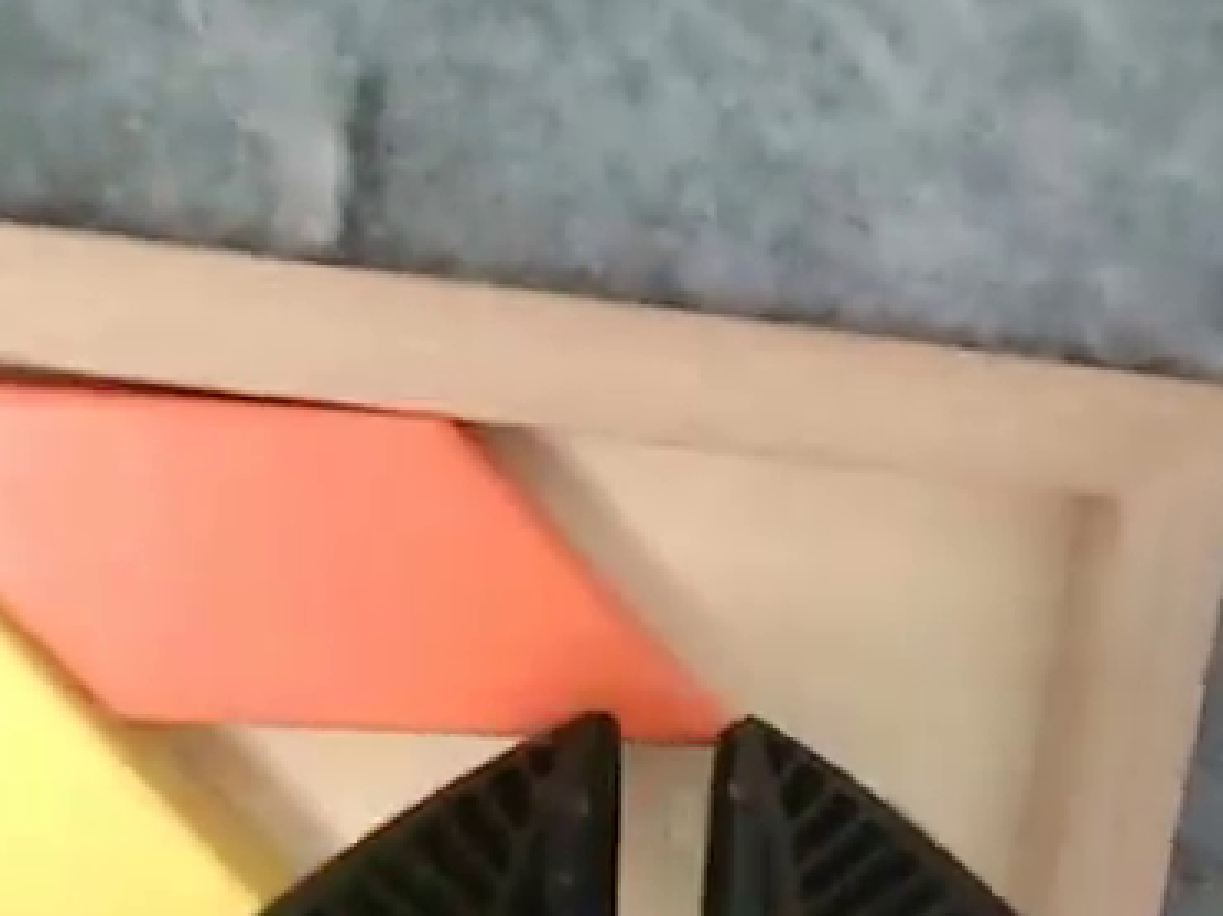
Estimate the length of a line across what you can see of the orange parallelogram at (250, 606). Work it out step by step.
Real size ~ 2.8 cm
Edge pixels: (243, 721), (263, 401)
Size in pixels = sqrt((263 - 243)**2 + (721 - 401)**2) = 321 px
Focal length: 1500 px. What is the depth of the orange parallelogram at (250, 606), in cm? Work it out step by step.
Depth = focal length * real size / size in pixels = 1500 * 2.8 / 321 = 13.1 cm
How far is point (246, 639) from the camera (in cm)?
12.9
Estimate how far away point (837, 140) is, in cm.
12.5
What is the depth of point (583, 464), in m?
0.131
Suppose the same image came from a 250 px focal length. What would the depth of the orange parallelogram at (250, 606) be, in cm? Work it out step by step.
Depth = focal length * real size / size in pixels = 250 * 2.8 / 321 = 2.2 cm
